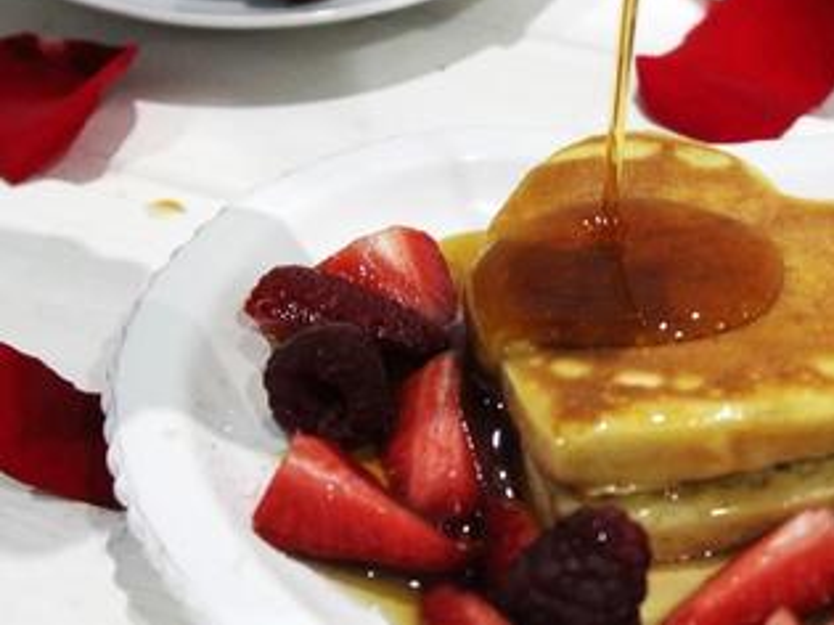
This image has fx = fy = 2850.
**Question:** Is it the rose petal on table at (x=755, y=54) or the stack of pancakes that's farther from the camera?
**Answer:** rose petal on table

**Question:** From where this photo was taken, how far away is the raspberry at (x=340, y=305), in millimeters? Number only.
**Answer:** 501

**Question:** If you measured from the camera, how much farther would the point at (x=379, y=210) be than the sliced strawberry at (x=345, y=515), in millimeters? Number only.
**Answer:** 89

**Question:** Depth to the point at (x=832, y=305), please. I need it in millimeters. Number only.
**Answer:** 495

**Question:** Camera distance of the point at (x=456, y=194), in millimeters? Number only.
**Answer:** 558

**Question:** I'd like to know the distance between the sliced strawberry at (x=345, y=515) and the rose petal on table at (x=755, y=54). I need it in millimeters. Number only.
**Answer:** 203

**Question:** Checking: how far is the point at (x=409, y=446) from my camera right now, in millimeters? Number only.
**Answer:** 483

